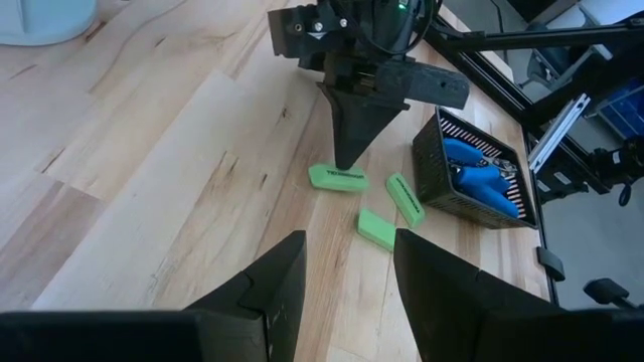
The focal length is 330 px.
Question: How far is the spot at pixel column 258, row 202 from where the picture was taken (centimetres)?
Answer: 25.7 cm

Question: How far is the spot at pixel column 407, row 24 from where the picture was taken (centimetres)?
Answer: 23.8 cm

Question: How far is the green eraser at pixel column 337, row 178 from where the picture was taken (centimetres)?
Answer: 30.3 cm

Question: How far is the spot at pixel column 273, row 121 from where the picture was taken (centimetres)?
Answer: 29.9 cm

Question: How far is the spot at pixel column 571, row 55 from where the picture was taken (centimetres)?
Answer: 225.7 cm

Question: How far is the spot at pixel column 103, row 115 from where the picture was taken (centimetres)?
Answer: 22.0 cm

